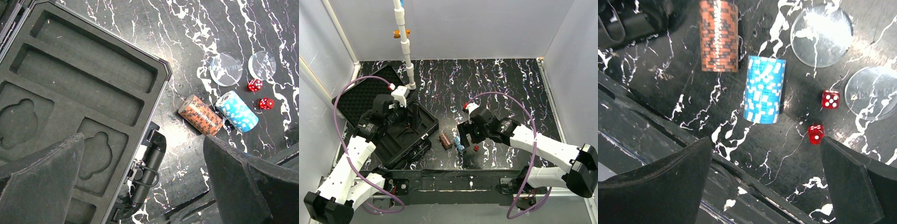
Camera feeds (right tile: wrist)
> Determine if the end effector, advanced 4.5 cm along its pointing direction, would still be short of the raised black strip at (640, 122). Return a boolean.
true
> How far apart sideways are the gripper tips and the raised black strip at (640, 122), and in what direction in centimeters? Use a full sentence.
Seen from the wrist camera, the raised black strip at (640, 122) is offset from the fingertips by 18.9 cm to the left.
